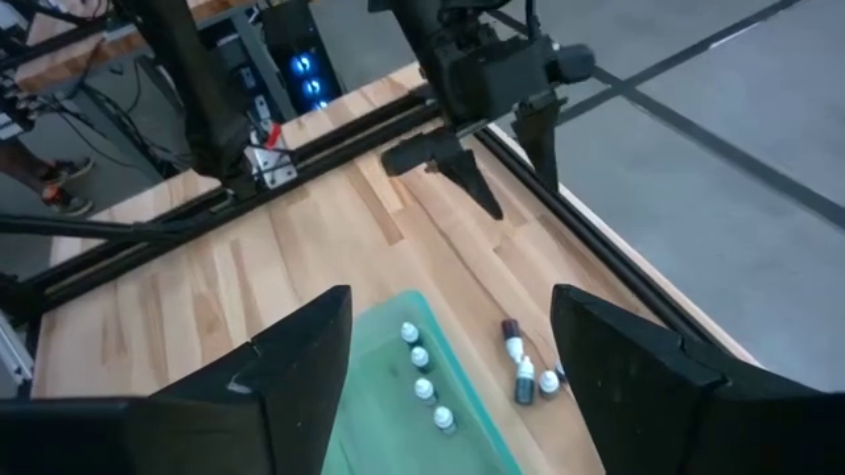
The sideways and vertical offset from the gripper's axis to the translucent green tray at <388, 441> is 4.3 centimeters to the left and 30.0 centimeters down.
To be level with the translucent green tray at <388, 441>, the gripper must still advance 24.3 centimeters.
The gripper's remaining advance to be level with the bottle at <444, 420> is 22.2 centimeters.
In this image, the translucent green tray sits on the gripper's left.
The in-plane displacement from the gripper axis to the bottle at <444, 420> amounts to 1.2 centimeters to the right and 25.1 centimeters down.
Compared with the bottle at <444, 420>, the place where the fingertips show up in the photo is higher.
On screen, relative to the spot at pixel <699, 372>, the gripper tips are higher.
